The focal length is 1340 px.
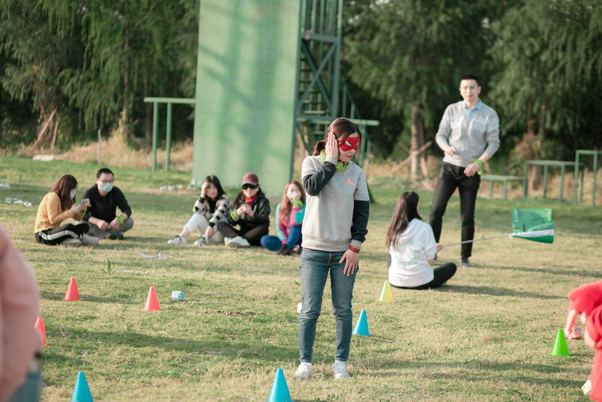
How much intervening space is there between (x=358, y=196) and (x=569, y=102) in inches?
1488

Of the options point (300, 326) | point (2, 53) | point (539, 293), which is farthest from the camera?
point (2, 53)

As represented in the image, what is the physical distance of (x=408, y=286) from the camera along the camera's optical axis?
538 inches

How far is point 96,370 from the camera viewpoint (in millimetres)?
7969

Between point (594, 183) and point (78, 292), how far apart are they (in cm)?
2771

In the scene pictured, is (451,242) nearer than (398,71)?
Yes

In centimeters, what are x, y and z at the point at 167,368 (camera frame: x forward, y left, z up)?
(825, 82, -103)

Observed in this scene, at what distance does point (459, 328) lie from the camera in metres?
10.9

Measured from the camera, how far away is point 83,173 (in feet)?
87.2

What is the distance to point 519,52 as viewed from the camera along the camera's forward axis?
4328 cm

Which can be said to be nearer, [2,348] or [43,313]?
[2,348]

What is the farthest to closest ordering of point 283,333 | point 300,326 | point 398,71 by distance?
point 398,71 > point 283,333 > point 300,326

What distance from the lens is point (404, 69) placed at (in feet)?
161

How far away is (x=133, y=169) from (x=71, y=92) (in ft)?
40.1

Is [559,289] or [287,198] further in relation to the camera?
[287,198]

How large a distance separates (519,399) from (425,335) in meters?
2.59

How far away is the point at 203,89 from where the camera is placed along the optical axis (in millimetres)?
32531

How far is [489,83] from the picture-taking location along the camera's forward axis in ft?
157

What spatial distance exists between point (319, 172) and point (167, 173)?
3004 cm

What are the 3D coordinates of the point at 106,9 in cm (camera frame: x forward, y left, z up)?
(3409, 493, 486)

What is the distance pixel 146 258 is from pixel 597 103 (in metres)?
34.0

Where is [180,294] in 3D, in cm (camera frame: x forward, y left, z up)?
(1166, 104, -81)

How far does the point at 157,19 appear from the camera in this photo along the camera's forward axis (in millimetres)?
49562
